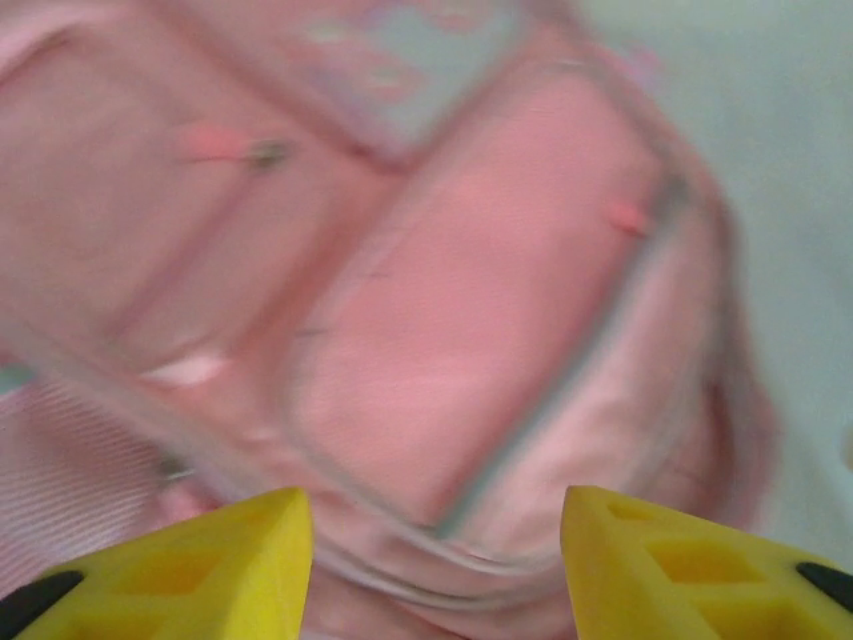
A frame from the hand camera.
tool tip to the bag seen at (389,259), distance please
A: 4.9 inches B: 1.1 inches C: 0.5 inches D: 2.3 inches
A
